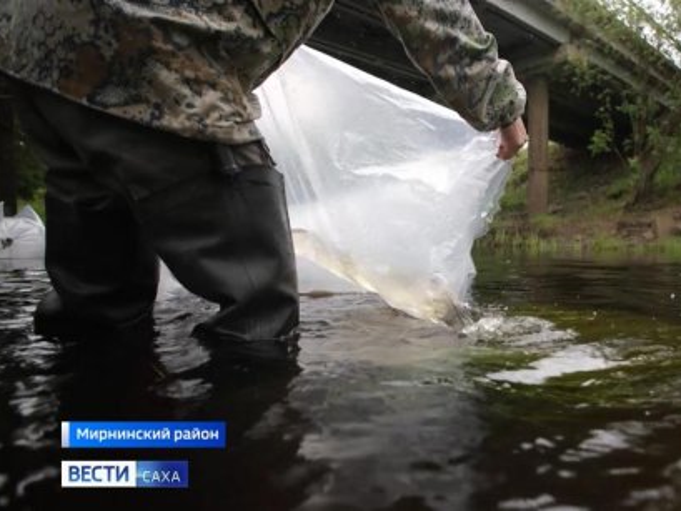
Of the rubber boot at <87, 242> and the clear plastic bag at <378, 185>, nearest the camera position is the rubber boot.
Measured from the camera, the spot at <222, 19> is 1.52 meters away.
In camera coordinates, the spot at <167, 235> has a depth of 1.56 meters.
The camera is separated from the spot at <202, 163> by 1.56 meters.
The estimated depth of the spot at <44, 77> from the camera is 1.53 meters.
